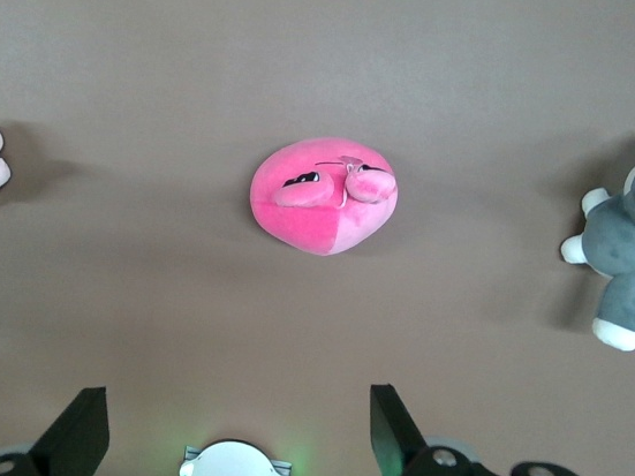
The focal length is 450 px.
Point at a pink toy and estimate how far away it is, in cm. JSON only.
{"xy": [324, 193], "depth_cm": 47.0}
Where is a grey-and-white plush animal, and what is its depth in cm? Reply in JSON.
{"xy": [605, 244], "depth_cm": 57.8}
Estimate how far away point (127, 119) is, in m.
0.66
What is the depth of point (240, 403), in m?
0.75
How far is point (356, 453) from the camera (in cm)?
74.9
